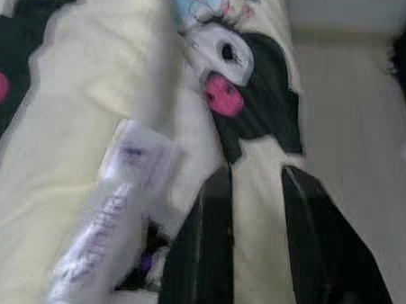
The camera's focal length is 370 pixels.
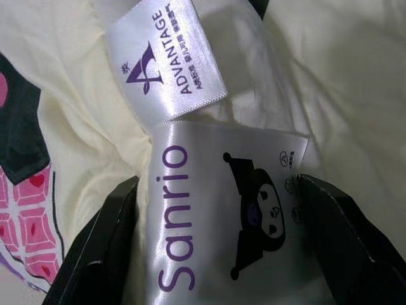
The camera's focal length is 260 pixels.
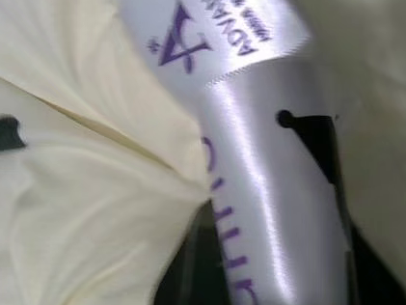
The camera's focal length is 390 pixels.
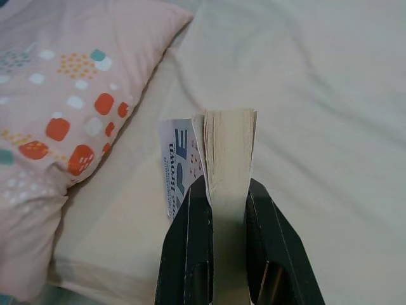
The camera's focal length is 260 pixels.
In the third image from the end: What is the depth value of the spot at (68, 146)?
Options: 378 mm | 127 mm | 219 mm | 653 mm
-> 127 mm
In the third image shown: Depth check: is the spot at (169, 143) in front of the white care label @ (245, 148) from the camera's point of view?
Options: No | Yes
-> No
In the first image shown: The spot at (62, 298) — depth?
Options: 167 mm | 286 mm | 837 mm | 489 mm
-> 167 mm
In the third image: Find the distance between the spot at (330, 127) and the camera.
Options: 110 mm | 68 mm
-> 68 mm
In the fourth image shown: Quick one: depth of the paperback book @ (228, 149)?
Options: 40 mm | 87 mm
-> 87 mm
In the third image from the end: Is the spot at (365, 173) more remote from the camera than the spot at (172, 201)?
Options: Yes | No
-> Yes
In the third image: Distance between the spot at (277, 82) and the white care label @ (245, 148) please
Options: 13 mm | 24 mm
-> 13 mm
